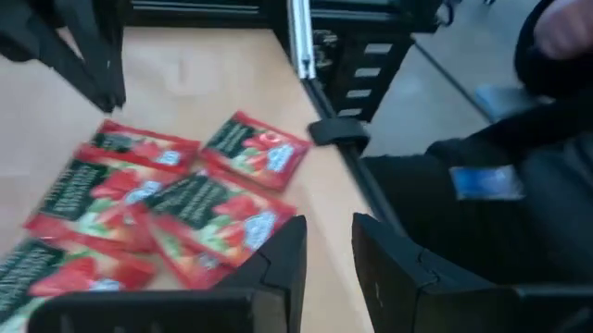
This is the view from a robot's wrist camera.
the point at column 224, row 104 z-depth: 11.3 inches
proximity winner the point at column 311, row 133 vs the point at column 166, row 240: the point at column 166, row 240
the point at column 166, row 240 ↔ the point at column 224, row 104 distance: 5.8 inches
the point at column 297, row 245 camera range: 3.1 inches
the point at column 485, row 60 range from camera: 92.8 inches
